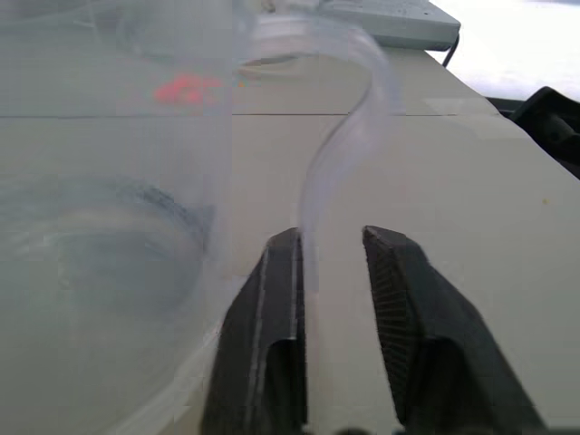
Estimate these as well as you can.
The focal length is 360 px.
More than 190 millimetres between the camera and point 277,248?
no

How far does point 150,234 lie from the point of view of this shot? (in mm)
about 147 millimetres

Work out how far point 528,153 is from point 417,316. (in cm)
about 25.7 centimetres

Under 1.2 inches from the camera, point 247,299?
no

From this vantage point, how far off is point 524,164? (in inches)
about 9.6 inches

